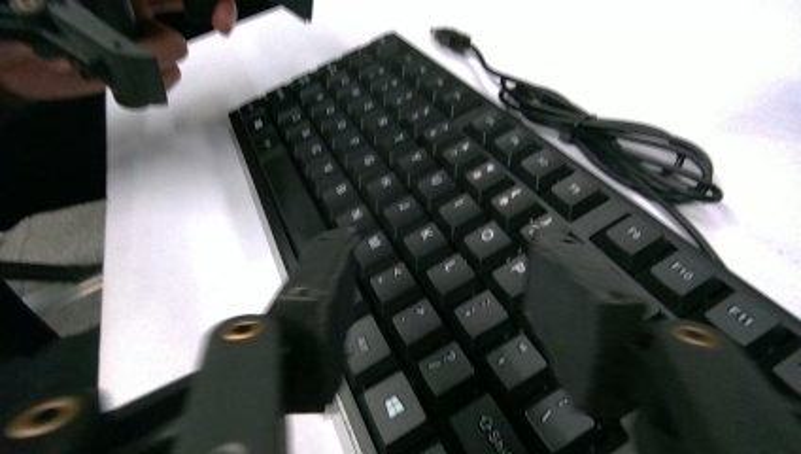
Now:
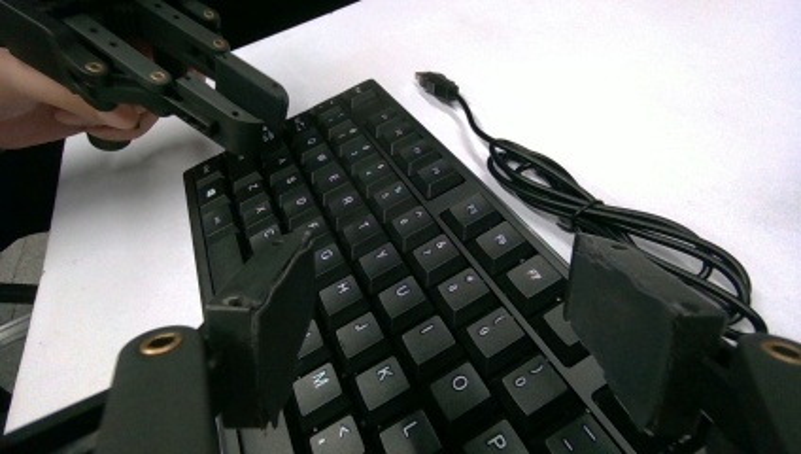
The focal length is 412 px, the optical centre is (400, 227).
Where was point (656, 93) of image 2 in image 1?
[643, 39]
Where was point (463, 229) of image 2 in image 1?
[483, 136]
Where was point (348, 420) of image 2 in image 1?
[400, 266]
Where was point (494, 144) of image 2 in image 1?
[504, 78]
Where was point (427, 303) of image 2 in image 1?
[457, 188]
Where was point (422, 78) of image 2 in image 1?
[437, 33]
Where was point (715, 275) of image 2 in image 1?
[685, 164]
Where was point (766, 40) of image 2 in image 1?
out of view
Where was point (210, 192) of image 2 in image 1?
[258, 122]
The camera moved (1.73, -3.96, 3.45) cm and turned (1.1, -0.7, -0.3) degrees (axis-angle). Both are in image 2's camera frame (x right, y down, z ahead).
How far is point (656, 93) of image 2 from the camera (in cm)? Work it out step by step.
Same point in image 1: (643, 39)
Lens distortion: small
Corrected for the turn = (643, 39) rotated by (-1.1, 0.7, 0.3) degrees = (649, 48)
Parallax in y = 48 - 93 = -45 px
Pixels from centre = 48 - 227 = -179 px
Depth = (focal length * move down - pixels from centre * move ahead) / parallax = (412 * (-3.96) - (-179) * 3.45) / (-45) = (-1631.52 - (-617.55)) / (-45) = -1013.97 / (-45) = 22.5 cm
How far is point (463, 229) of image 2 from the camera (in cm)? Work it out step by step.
Same point in image 1: (483, 136)
Lens distortion: small
Corrected for the turn = (483, 136) rotated by (-1.1, 0.7, 0.3) degrees = (488, 144)
Parallax in y = 144 - 229 = -85 px
Pixels from centre = 144 - 227 = -83 px
Depth = (focal length * move down - pixels from centre * move ahead) / parallax = (412 * (-3.96) - (-83) * 3.45) / (-85) = (-1631.52 - (-286.35)) / (-85) = -1345.17 / (-85) = 15.8 cm
